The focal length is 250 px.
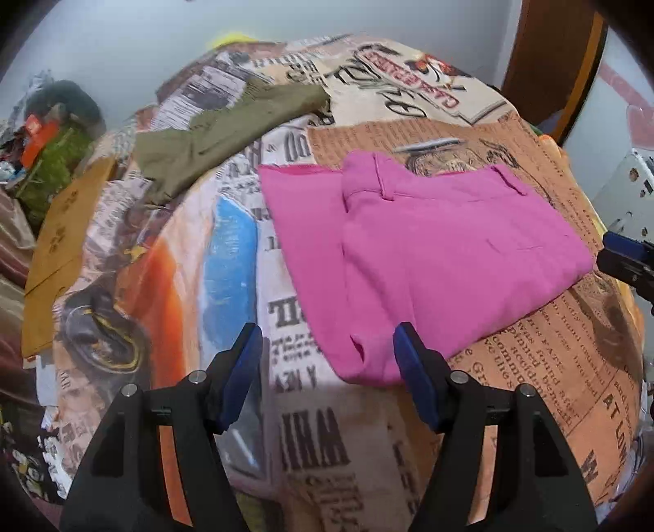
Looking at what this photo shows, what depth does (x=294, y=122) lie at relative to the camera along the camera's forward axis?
286mm

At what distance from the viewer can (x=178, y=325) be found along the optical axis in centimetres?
18.2

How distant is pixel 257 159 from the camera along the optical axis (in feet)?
0.880

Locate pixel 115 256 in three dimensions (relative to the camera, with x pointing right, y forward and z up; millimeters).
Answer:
(-276, 238, 9)

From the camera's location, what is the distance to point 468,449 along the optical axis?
0.044 m

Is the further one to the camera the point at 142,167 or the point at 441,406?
the point at 142,167

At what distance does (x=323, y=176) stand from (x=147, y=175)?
30.0 cm

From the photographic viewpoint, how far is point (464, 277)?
5.20 inches

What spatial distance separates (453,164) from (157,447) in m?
0.342

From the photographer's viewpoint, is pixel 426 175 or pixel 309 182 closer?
pixel 309 182

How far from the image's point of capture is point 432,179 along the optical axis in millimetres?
193

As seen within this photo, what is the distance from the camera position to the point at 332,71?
42.4 cm

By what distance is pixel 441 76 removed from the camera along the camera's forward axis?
373 mm

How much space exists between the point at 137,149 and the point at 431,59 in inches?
24.66

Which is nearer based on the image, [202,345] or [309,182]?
[202,345]

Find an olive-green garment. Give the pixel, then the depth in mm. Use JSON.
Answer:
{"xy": [221, 139], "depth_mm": 293}

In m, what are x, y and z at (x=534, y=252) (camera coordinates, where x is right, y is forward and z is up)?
(0.160, 0.147, 0.009)

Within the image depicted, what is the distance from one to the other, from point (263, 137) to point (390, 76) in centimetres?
34.2
